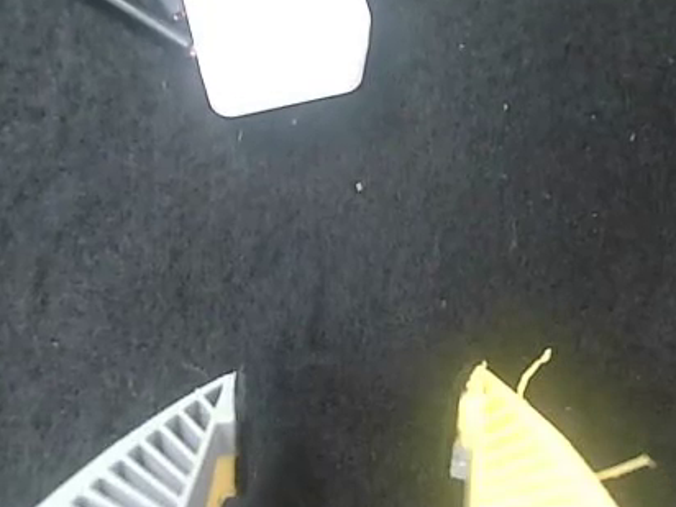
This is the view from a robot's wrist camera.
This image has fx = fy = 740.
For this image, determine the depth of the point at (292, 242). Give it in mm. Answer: Its depth is about 143 millimeters.
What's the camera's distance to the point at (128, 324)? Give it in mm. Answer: Depth: 138 millimeters.
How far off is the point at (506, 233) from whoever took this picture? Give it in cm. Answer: Around 15 centimeters.
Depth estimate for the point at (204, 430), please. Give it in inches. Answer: 4 inches, roughly.
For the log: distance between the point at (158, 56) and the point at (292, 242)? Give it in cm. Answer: It's about 5 centimeters.
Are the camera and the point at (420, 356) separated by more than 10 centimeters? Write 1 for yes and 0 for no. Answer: 1
